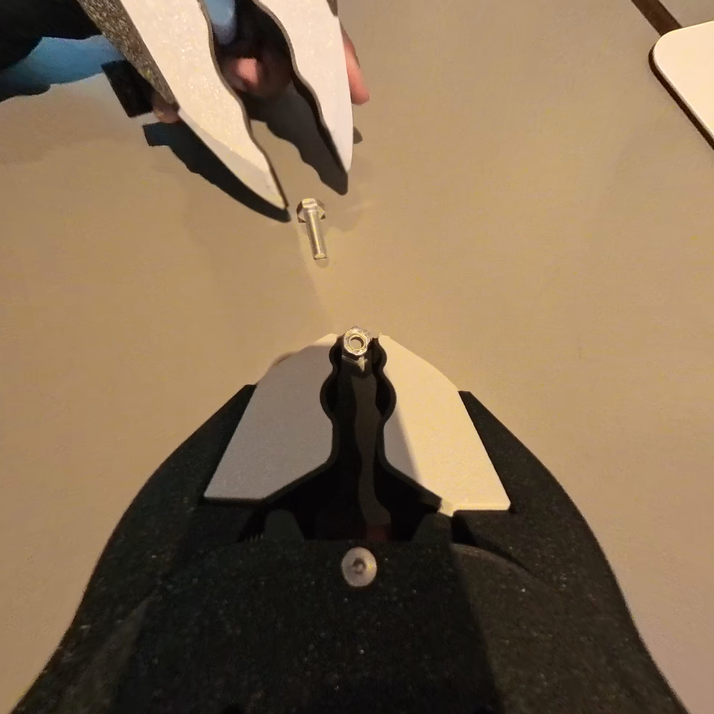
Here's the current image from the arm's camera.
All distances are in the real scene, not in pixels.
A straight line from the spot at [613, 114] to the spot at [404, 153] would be 14.1cm long.
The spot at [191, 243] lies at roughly 17.0cm from the camera.
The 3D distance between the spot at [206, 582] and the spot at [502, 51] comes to 32.2cm.
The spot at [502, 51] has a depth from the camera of 20.9cm.
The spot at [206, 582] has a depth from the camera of 4.6cm.
